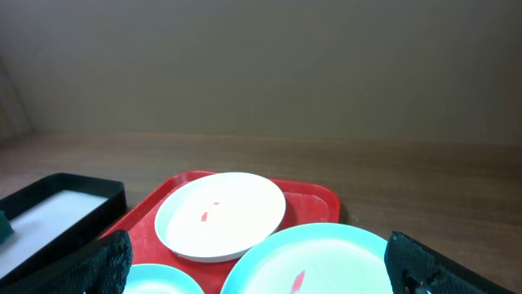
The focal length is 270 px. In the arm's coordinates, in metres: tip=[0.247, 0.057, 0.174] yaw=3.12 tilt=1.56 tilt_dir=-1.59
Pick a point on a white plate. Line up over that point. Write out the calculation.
White plate: at (221, 214)
Going straight down, the gripper lands: below the image
Offset right in the image: about -0.071 m
Offset up in the image: about 0.241 m
Image right, in the arm's axes = (cos(yaw), sin(yaw)) = (cos(3.12), sin(3.12)) = (-1.000, 0.022)
Image up, in the arm's axes = (-sin(yaw), cos(yaw)) = (-0.022, -1.000)
Move = offset right * image right + offset up * image up = -0.071 * (-1.000, 0.022) + 0.241 * (-0.022, -1.000) = (0.066, -0.243) m
Target = tip + move = (0.247, 0.057) + (0.066, -0.243) = (0.313, -0.186) m
Length of the move = sqrt(0.066^2 + (-0.243)^2) = 0.252 m
Lined up before the move (within 0.02 m)? 0.252 >= 0.02, so no
